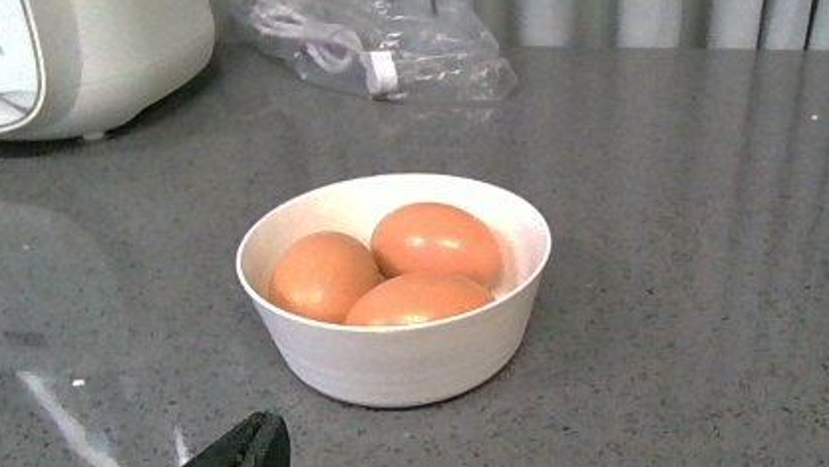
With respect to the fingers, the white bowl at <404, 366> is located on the left.
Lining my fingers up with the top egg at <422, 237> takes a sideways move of 5.4 centimetres to the left.
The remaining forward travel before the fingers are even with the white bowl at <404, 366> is 14.0 centimetres.
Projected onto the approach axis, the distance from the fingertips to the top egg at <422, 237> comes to 21.2 centimetres.
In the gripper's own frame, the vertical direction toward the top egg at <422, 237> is down.
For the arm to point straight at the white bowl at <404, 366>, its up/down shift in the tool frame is 9.6 centimetres down.
